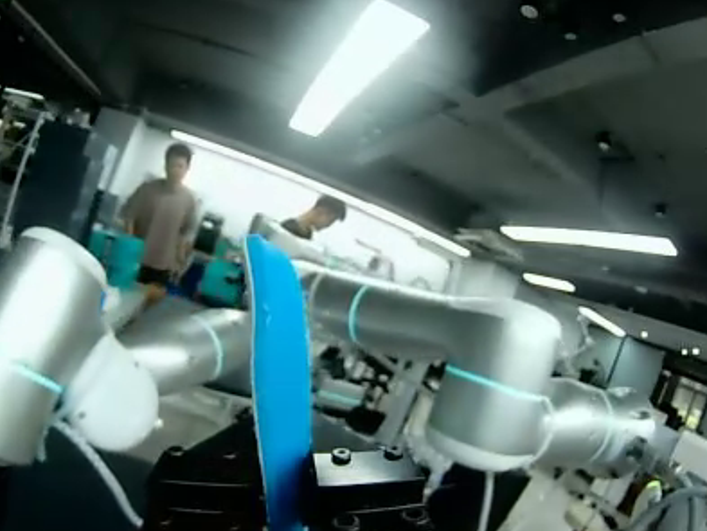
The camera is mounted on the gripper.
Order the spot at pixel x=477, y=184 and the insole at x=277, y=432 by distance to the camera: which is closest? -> The insole at x=277, y=432
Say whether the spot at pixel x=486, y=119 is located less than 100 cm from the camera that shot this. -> No
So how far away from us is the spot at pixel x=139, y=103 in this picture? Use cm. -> About 426.8 cm
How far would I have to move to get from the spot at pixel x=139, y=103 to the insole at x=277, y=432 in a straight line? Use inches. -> About 218.3 in
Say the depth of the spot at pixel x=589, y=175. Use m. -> About 3.033 m
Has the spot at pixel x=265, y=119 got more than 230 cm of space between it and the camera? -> Yes
